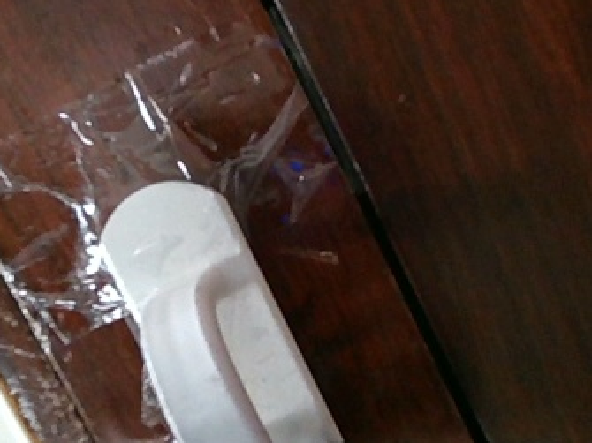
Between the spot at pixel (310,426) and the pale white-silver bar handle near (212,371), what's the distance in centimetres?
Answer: 3.7
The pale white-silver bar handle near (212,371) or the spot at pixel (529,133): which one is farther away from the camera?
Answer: spot at pixel (529,133)
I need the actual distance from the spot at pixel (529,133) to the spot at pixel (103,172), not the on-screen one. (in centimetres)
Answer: 9.6
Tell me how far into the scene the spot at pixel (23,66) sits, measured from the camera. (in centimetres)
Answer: 15.0
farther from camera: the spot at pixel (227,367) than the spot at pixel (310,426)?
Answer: no
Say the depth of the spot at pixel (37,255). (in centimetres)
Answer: 15.7
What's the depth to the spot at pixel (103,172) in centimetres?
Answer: 15.3
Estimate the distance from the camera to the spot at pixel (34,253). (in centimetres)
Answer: 15.7
